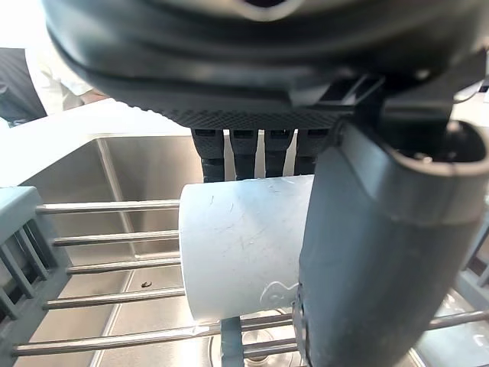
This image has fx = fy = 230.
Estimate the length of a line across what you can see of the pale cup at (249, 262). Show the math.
Physical span ~ 5.5 cm
Endpoints: (243, 180), (254, 312)
Span in the image = sqrt((254 - 243)**2 + (312 - 180)**2) = 132 px
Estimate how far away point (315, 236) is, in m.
0.06
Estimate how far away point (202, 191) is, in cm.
9.8
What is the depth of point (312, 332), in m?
0.07
